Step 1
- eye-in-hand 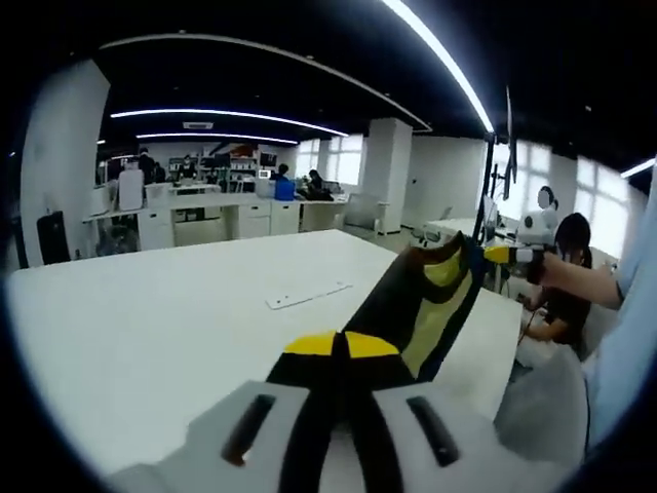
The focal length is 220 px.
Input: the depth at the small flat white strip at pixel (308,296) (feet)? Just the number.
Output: 2.1
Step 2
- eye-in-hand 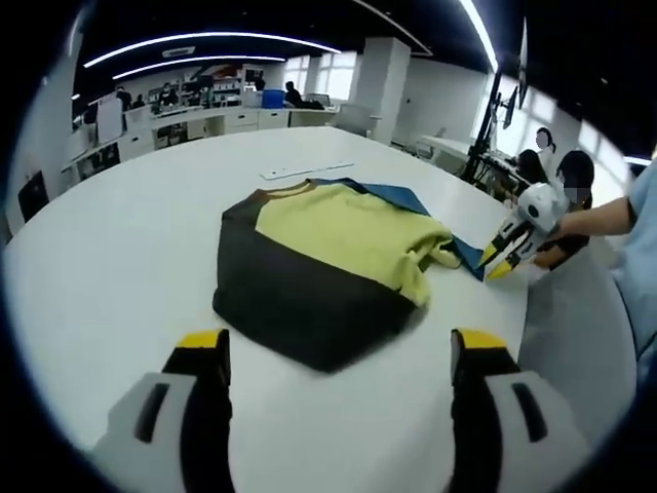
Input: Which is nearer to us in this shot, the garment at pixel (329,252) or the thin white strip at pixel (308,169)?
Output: garment
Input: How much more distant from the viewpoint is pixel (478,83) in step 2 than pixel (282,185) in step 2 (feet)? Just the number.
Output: 8.3
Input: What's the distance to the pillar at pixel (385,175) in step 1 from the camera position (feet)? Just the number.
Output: 14.5
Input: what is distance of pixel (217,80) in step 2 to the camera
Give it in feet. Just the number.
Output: 13.0
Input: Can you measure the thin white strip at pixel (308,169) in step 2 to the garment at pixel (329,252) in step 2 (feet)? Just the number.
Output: 1.1
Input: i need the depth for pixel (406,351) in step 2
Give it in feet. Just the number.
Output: 0.6
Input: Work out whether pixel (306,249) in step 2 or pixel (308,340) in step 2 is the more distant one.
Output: pixel (306,249) in step 2
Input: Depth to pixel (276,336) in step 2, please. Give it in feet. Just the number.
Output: 0.6
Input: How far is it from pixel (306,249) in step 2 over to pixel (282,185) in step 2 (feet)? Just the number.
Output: 0.7
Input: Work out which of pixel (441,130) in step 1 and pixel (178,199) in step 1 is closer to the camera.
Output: pixel (178,199) in step 1
